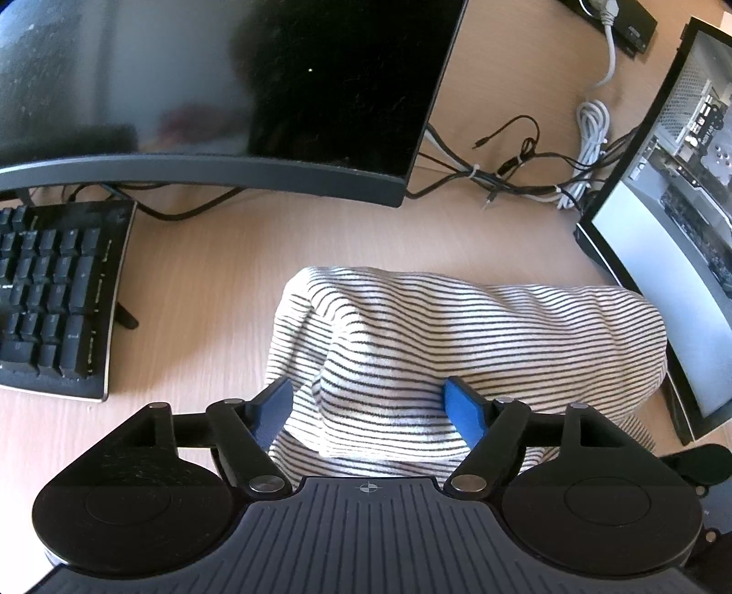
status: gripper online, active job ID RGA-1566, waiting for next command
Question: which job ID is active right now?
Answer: RGA-1566

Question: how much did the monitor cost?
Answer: can't tell from the photo

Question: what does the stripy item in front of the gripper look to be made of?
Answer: soft fabric

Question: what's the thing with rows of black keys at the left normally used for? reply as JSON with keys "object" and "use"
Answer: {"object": "keyboard", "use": "typing input into a computer"}

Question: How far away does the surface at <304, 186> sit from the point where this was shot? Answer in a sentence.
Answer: The surface at <304, 186> sits about 172mm away.

